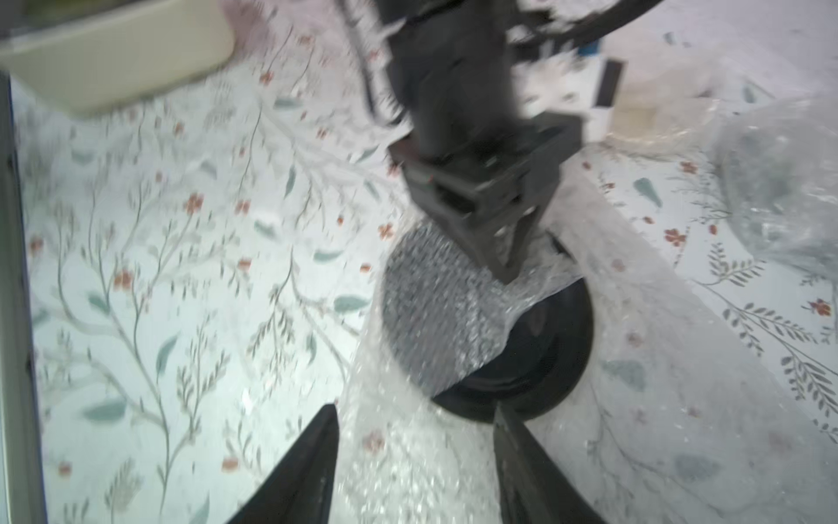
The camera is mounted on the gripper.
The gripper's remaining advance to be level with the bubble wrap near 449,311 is 12 centimeters.
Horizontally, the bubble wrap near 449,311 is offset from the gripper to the right.
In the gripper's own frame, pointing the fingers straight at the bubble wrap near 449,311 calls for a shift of 2 centimeters to the right and 5 centimeters down.
